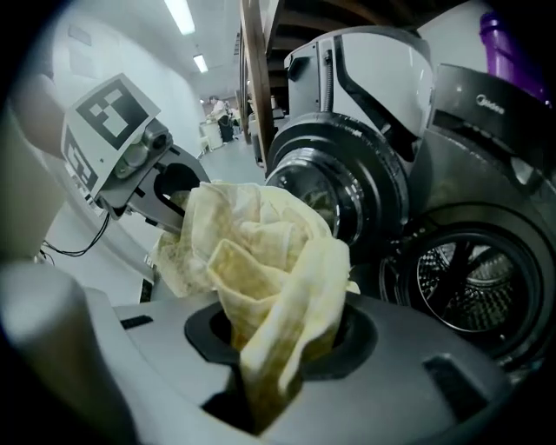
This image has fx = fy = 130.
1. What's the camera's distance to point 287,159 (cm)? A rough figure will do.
Roughly 32 cm.
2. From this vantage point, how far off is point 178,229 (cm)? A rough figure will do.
Roughly 12 cm.
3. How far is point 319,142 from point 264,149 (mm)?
Roughly 1254 mm.
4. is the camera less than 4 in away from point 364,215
No.
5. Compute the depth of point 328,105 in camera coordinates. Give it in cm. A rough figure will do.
Roughly 40 cm.
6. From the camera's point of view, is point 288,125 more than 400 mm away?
No.
